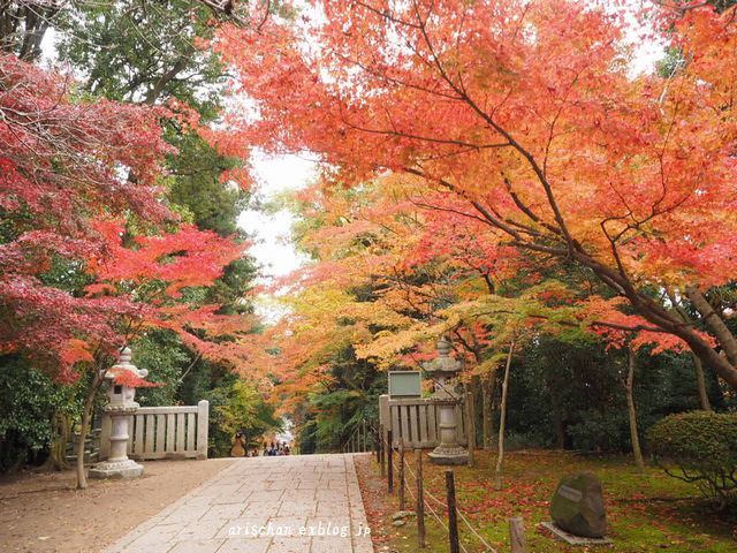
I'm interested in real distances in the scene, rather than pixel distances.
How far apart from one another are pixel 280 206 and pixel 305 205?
3.29m

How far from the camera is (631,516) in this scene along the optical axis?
523 centimetres

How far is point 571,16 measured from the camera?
3926 millimetres

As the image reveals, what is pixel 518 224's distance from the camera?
470 cm

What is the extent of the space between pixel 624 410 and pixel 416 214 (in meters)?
6.10

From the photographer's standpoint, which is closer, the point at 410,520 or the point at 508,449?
the point at 410,520

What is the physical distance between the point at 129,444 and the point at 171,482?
10.7 ft

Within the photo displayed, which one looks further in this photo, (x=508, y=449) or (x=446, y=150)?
(x=508, y=449)

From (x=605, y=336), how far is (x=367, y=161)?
6.55m

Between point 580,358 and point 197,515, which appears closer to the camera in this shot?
point 197,515

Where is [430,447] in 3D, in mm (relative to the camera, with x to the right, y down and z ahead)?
(1367, 3795, 10555)

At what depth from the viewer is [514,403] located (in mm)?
12820

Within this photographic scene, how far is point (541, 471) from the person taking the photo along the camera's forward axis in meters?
8.05

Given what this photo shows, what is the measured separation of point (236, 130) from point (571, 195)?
3529mm

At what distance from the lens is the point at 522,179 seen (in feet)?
14.7

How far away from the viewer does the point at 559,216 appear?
3.87 meters

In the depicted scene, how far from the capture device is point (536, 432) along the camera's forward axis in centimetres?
1215

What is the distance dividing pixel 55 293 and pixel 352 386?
11.4m

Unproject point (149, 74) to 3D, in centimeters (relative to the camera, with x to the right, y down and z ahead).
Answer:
(-529, -488, 1148)

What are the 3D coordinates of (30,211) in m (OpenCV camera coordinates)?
(-4.79, -0.92, 6.73)

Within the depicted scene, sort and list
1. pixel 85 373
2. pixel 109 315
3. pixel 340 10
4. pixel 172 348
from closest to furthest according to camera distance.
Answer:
pixel 340 10, pixel 109 315, pixel 85 373, pixel 172 348

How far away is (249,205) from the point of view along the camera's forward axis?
1962 centimetres

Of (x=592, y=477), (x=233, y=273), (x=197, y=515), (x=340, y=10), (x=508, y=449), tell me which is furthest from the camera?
(x=233, y=273)
